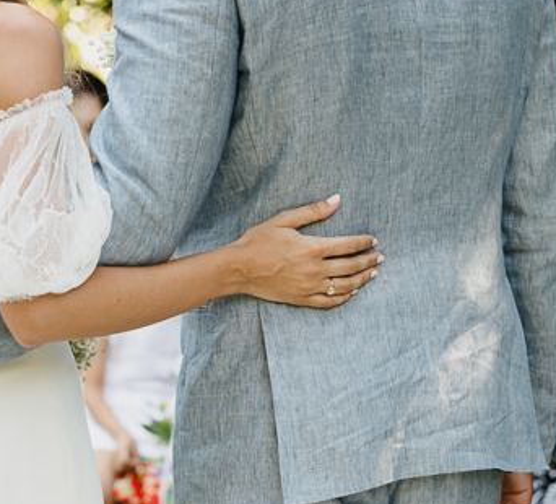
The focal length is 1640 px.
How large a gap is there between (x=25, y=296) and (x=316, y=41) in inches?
22.0

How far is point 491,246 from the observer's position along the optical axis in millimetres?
2603

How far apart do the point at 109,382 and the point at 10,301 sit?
3.06m

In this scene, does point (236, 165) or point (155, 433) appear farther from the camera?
point (155, 433)

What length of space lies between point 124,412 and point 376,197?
3.07 m

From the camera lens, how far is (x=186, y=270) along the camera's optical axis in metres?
2.42

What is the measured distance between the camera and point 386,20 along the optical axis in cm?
240

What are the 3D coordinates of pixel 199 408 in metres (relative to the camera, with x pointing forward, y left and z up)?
(2.56, 0.12, -0.25)

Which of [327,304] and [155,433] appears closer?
[327,304]

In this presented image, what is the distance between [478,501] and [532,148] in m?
0.57

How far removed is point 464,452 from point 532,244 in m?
0.40

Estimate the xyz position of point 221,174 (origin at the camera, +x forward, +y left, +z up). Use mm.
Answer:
(2481, 85, 116)

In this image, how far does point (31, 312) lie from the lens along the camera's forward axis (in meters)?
2.43

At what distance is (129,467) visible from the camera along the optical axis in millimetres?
5161

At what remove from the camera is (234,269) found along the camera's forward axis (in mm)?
2427

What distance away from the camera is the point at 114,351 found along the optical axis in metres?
5.48

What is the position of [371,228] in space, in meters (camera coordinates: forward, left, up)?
(2.47, -0.14, 0.03)

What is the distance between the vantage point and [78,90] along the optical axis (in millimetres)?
4378

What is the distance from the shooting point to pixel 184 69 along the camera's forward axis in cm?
228

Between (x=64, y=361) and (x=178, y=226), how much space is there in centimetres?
54

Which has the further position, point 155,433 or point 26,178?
point 155,433
